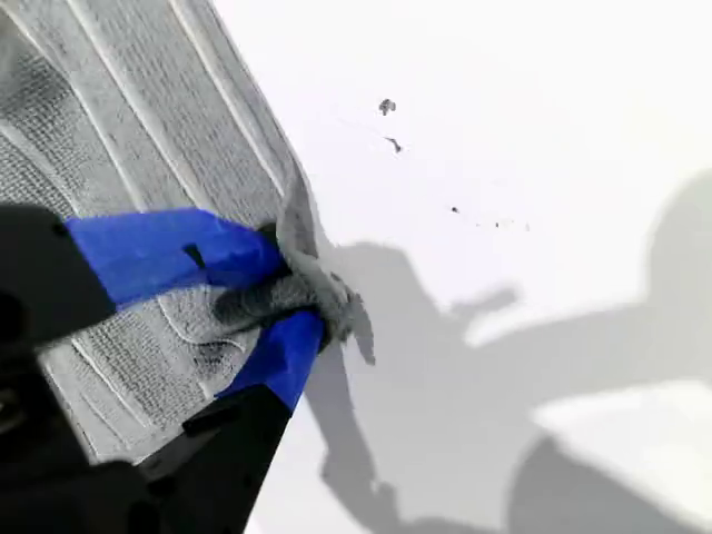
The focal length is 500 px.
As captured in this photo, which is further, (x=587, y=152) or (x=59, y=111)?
(x=59, y=111)

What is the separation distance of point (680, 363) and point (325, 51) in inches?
3.97

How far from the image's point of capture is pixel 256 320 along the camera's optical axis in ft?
0.446

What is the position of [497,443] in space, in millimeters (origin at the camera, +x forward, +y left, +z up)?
(125, -34, -44)

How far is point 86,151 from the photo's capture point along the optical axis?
0.143 metres

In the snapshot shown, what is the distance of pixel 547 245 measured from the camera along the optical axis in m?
0.108

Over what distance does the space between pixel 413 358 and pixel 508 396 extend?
0.080 feet

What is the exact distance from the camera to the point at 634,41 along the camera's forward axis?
0.303 ft

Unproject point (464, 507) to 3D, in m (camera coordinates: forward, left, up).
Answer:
(0.134, -0.028, -0.064)

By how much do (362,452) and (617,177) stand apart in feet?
0.314

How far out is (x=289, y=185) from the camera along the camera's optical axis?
0.125 m

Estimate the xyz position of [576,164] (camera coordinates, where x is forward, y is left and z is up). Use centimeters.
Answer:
(10.1, -4.3, 2.1)

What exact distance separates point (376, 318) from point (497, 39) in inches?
2.70

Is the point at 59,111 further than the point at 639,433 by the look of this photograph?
Yes

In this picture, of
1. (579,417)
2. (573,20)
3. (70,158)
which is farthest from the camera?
(70,158)

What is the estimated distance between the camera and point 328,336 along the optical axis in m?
0.134

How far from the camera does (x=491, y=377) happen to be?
121 mm

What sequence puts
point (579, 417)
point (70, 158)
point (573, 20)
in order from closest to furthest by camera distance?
point (573, 20) → point (579, 417) → point (70, 158)

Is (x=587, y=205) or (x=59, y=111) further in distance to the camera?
(x=59, y=111)

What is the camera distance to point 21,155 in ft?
0.473

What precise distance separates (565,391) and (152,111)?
0.122m

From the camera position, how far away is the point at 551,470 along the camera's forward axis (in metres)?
0.122

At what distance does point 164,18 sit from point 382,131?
6.2 centimetres
